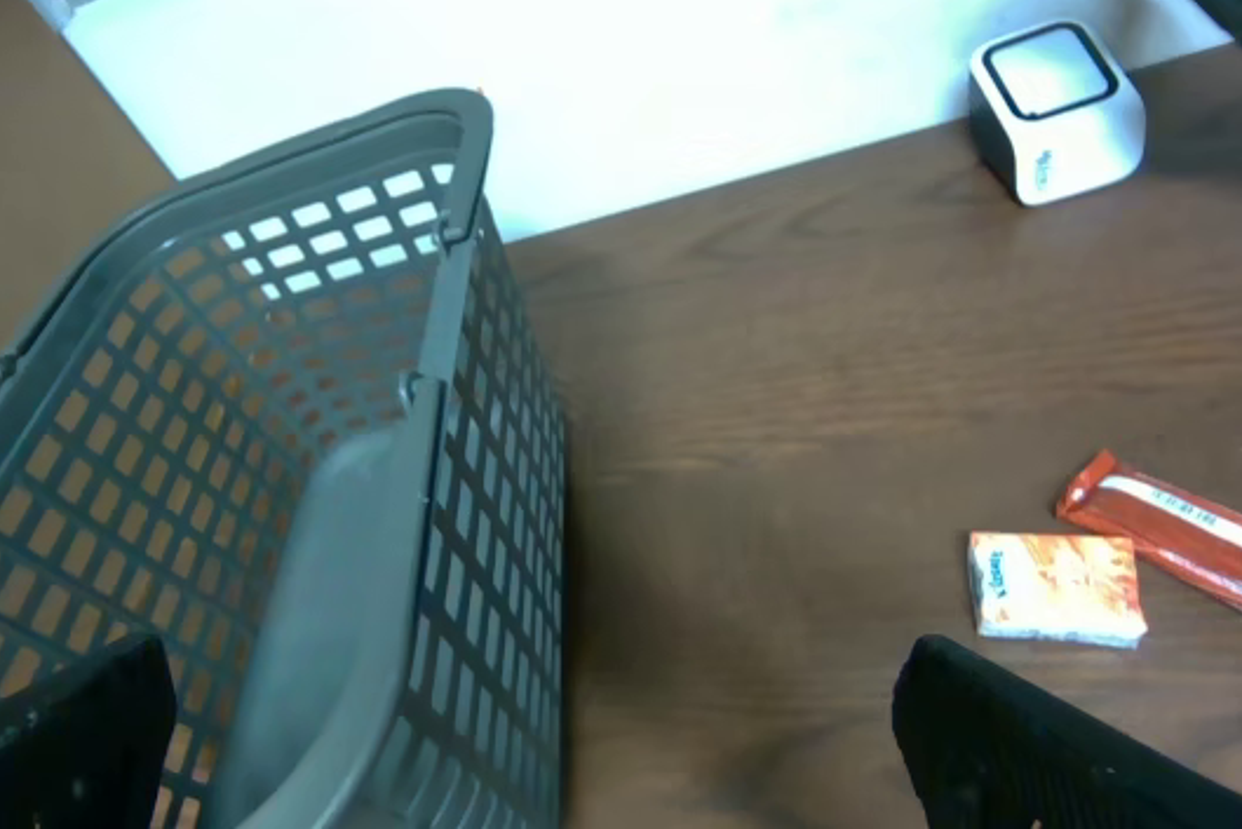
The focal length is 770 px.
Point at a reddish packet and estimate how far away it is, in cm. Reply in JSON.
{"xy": [1196, 536], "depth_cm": 38.4}
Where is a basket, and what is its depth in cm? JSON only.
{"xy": [273, 360], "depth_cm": 59.4}
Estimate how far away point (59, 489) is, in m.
0.429
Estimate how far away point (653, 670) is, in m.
0.463
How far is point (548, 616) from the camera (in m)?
0.426
